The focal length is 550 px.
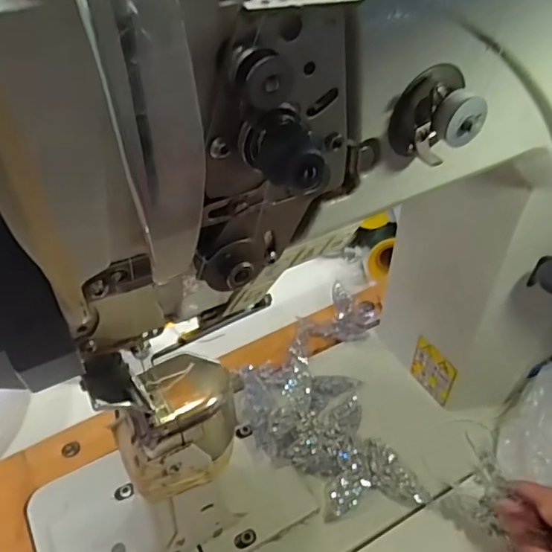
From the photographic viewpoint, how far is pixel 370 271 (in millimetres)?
695

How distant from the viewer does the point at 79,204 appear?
0.186m

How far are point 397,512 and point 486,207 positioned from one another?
0.259 m

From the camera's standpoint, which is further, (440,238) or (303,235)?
(440,238)

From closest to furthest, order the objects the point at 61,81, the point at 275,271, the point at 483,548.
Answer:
the point at 61,81
the point at 275,271
the point at 483,548

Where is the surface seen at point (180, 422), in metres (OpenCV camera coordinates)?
(-0.056, 0.086, 0.327)

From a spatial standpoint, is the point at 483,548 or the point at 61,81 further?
the point at 483,548

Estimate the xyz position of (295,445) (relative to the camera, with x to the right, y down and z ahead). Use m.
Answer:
(0.017, 0.150, 0.488)

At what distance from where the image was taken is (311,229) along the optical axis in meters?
0.247

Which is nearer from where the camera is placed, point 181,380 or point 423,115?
point 423,115

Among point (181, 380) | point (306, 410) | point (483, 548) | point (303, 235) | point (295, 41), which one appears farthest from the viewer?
point (306, 410)

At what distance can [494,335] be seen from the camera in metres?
0.446

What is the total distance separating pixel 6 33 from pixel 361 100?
12.5 centimetres

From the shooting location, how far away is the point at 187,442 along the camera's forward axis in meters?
0.336

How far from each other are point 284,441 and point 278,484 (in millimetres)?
38

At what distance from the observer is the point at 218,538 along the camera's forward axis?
43.8 centimetres

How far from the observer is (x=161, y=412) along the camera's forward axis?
0.328 m

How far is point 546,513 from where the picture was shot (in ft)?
1.221

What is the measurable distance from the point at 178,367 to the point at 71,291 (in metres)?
0.155

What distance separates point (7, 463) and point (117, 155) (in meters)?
0.421

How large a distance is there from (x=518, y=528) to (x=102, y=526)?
0.313 m

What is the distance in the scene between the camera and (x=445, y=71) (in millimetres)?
230

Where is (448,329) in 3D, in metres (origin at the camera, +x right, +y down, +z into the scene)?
(0.150, 0.046, 0.482)
